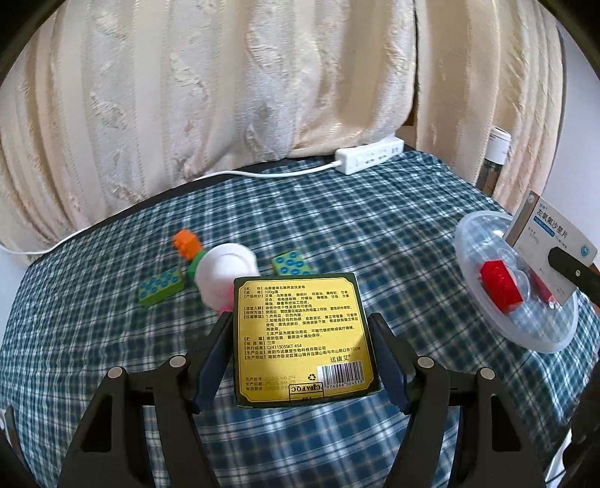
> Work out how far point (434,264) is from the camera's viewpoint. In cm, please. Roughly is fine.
Roughly 24 cm.
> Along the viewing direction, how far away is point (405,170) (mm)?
Somewhere near 425 mm.
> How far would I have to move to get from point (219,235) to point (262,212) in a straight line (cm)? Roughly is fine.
It comes to 7 cm.
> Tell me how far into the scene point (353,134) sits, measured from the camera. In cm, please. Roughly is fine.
38 cm.
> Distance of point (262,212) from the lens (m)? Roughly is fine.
0.34 m from the camera.
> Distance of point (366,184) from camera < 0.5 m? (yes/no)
Yes
